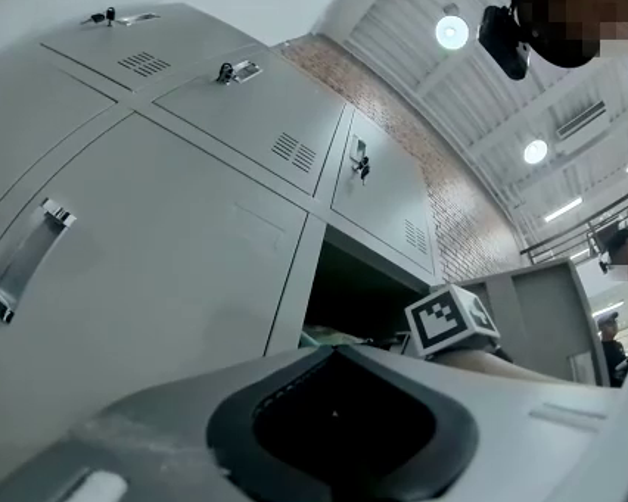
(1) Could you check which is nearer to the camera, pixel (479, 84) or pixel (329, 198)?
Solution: pixel (329, 198)
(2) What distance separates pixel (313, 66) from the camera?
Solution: around 1.55 metres
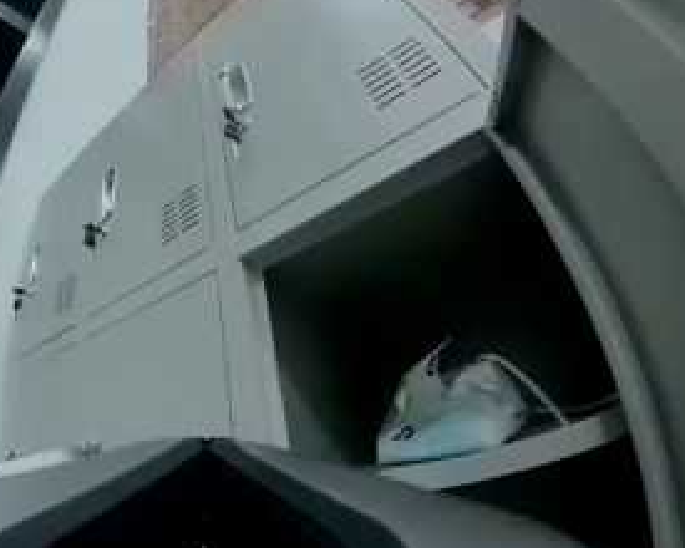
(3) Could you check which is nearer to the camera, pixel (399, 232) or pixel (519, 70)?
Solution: pixel (519, 70)
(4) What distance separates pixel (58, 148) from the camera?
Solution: around 0.86 metres
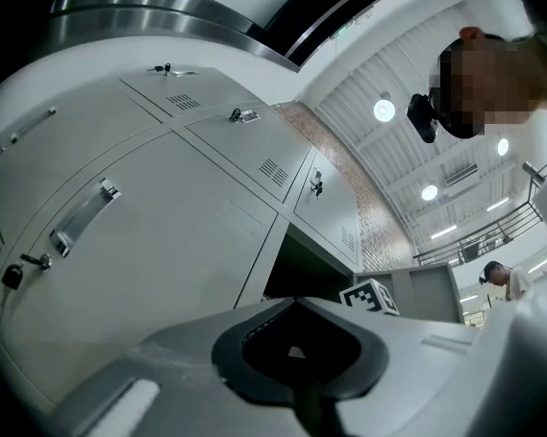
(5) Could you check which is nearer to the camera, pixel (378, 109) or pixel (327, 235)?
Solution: pixel (327, 235)
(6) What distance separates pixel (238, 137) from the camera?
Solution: around 0.31 metres
